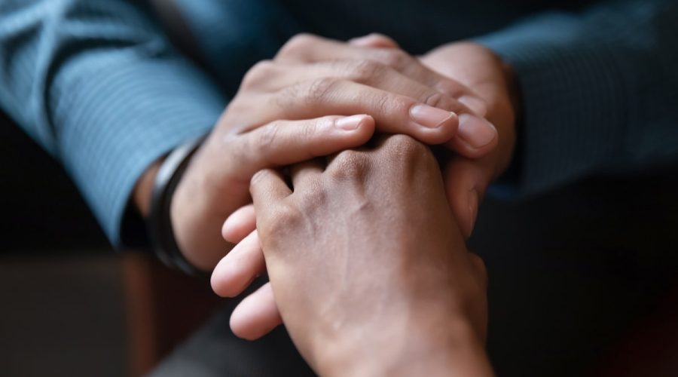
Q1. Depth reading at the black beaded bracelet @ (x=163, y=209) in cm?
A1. 46.6 cm

